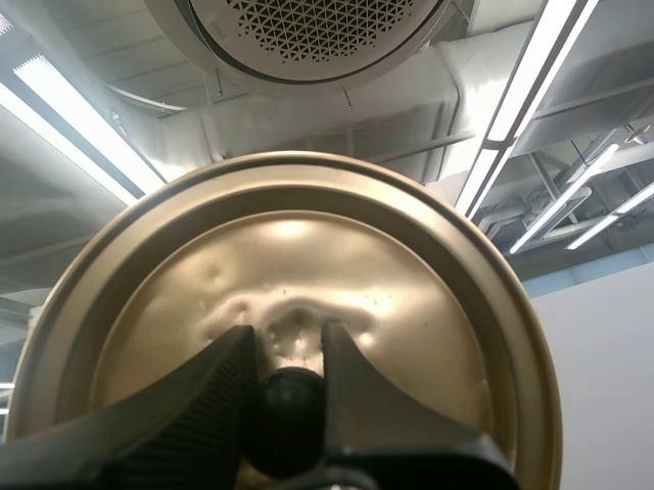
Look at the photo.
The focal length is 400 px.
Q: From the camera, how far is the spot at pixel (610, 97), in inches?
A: 91.7 inches.
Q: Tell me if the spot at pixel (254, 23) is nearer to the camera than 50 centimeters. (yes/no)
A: no
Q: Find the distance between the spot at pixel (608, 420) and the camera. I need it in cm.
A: The camera is 53.0 centimeters from the spot at pixel (608, 420).
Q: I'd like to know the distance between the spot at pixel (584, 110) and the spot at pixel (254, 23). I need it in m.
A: Somewhere around 2.098 meters.
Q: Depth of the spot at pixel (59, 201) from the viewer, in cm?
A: Approximately 207.1 centimeters.
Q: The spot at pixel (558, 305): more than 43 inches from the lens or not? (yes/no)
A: no
